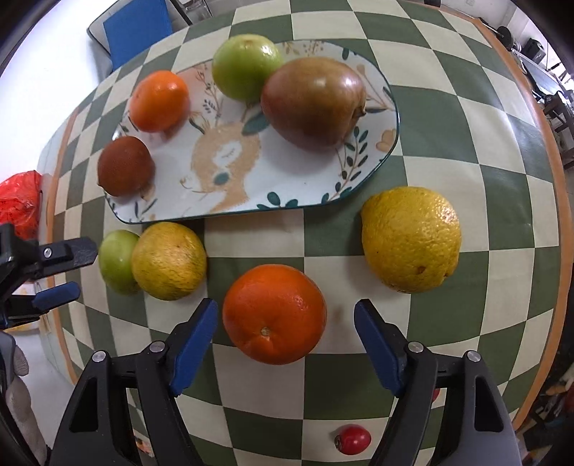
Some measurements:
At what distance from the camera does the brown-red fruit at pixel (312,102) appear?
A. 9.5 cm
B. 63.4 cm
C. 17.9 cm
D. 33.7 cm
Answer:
A
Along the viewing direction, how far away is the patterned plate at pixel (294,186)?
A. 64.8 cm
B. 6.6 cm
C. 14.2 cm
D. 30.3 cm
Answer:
C
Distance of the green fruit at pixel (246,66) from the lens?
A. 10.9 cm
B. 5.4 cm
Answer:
A
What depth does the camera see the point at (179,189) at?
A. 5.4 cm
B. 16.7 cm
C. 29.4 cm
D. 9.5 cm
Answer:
B
